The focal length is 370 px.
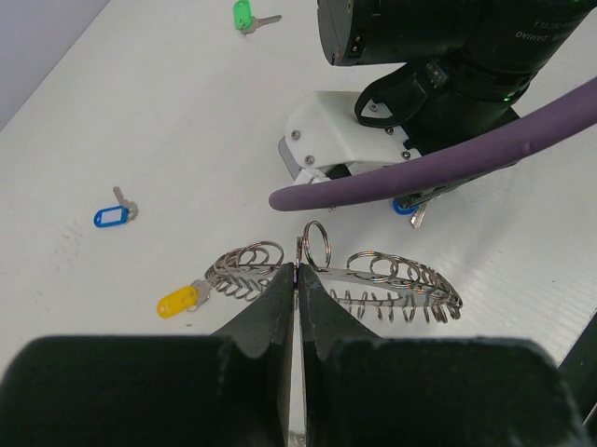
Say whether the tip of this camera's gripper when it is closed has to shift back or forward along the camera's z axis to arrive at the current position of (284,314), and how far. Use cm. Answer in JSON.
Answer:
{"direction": "back", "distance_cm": 5.6}

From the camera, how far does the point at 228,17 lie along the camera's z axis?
463mm

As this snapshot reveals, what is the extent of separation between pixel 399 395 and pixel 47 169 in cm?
56.7

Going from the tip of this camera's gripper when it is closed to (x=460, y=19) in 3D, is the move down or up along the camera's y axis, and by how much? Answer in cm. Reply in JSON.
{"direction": "up", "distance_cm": 10.7}

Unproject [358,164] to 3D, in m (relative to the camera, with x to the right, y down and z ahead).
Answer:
(0.033, -0.037, 0.207)

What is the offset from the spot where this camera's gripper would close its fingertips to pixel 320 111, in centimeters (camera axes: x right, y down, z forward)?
(1.3, -8.5, 6.0)

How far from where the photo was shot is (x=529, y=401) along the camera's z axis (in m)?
0.031

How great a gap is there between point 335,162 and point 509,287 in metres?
0.201

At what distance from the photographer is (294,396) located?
0.108m

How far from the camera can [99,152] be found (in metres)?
0.459

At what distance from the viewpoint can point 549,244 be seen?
0.301 meters

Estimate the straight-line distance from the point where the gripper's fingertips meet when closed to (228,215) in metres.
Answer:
0.251

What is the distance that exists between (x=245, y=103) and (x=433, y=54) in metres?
0.288

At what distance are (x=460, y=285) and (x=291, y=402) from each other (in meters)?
0.259

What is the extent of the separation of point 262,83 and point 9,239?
0.374 meters

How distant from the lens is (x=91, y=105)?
0.484 metres

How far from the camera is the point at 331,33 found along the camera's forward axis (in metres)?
0.159

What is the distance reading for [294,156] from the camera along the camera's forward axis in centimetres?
22.0

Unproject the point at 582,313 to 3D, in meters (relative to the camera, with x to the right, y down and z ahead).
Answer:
(0.220, 0.066, 0.283)

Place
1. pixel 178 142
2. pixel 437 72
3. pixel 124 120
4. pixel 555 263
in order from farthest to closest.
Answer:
pixel 124 120, pixel 178 142, pixel 555 263, pixel 437 72

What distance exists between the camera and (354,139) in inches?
8.15

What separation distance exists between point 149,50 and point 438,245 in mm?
441

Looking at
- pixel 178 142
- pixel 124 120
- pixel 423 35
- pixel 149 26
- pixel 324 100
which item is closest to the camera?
pixel 423 35

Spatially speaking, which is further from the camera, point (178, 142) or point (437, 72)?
point (178, 142)

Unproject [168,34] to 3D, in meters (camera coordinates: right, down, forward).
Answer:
(-0.176, -0.259, 0.482)

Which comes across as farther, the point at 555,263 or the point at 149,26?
the point at 149,26

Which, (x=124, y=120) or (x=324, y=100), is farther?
(x=124, y=120)
